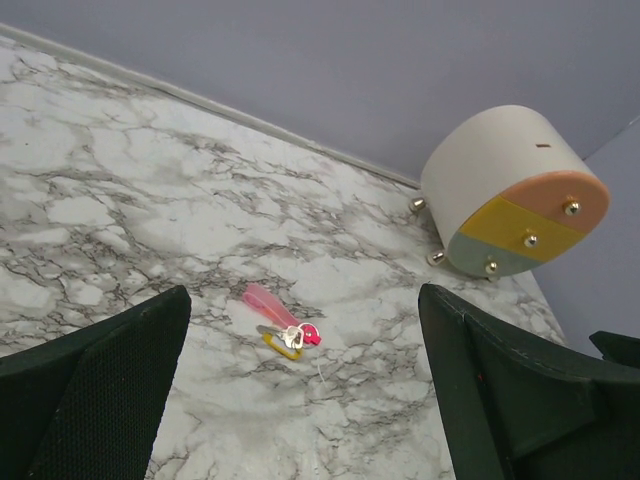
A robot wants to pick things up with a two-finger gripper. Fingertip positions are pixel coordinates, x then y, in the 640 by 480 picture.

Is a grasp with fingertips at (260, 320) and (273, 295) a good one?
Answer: Yes

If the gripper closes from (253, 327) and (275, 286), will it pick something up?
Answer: Yes

